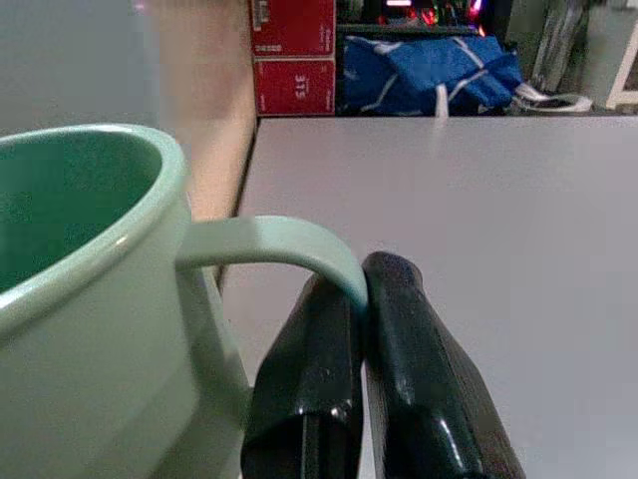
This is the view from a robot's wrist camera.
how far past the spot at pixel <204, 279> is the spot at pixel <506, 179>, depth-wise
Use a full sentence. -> From the camera, the spot at pixel <506, 179> is more distant than the spot at pixel <204, 279> by 398 mm.
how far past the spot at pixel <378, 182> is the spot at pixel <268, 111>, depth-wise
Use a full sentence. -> From the camera, the spot at pixel <268, 111> is more distant than the spot at pixel <378, 182> by 270 mm.
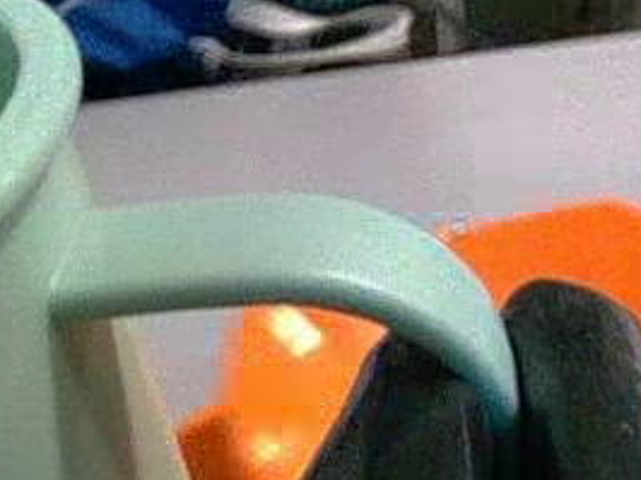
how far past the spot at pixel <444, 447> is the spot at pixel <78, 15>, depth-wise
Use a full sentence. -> From the camera, the spot at pixel <78, 15> is more distant than the spot at pixel <444, 447> by 715 mm.
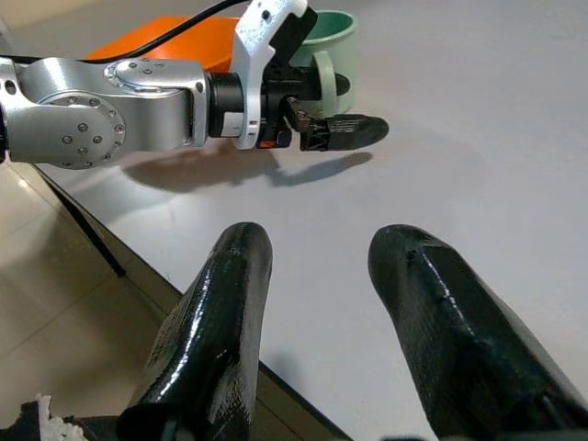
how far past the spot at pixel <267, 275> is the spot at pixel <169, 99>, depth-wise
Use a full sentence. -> From the camera, the spot at pixel <169, 99> is more distant than the spot at pixel <267, 275> by 147 mm.
